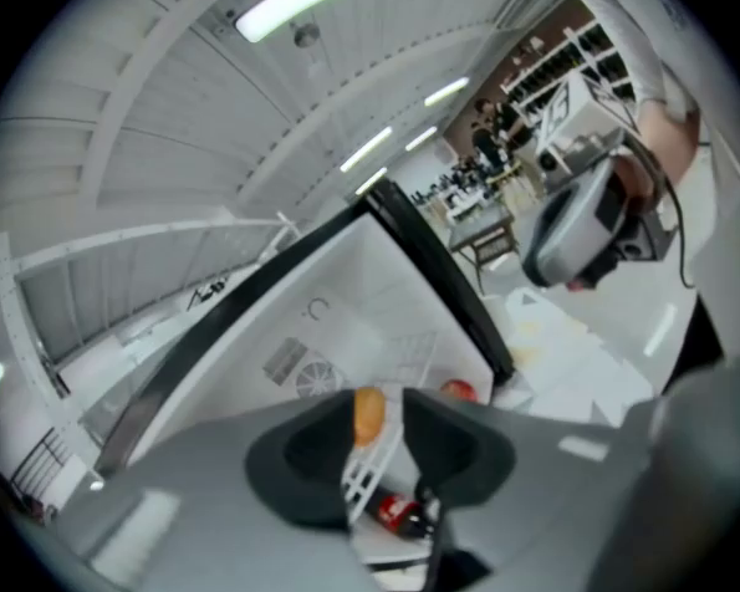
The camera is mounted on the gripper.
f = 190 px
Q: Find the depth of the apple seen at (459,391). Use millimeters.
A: 309 mm
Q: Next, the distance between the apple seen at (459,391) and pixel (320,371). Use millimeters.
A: 271 mm
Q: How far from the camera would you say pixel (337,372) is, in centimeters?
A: 36.9 cm
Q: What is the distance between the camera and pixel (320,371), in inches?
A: 13.7 in
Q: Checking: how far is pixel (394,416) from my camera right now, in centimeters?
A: 25.4 cm
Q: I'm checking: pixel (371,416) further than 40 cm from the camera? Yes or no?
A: no
